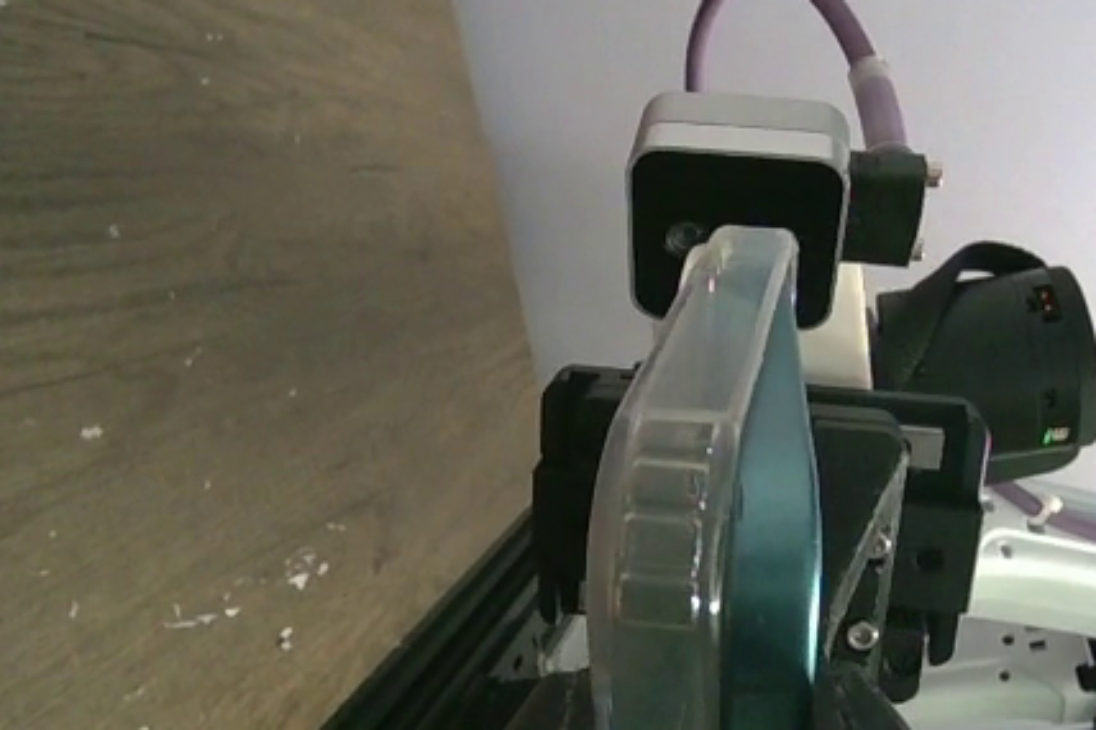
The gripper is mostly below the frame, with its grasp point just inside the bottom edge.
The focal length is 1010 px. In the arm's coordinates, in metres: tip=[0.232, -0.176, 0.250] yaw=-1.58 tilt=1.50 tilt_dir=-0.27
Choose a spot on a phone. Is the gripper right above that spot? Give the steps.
Phone: pixel (751, 585)
Where the gripper would land: left of the picture
Error right in the picture ≈ -0.020 m (measured parallel to the ground, though from here the point appears right of the landing spot)
Error up in the picture ≈ 0.000 m
Picture right, in the arm's axes = (cos(yaw), sin(yaw)) = (cos(-1.58), sin(-1.58)) = (-0.009, -1.000)
Picture up, in the arm's axes = (-sin(yaw), cos(yaw)) = (1.000, -0.009)
Move = error right * picture right + error up * picture up = -0.020 * (-0.009, -1.000) + 0.000 * (1.000, -0.009) = (0.000, 0.020) m
Goal = tip + move = (0.232, -0.176) + (0.000, 0.020) = (0.232, -0.156) m
Length of the move = sqrt(0.000^2 + 0.020^2) = 0.02000 m
Lined up (within 0.02 m)? 0.02000 >= 0.02, so no
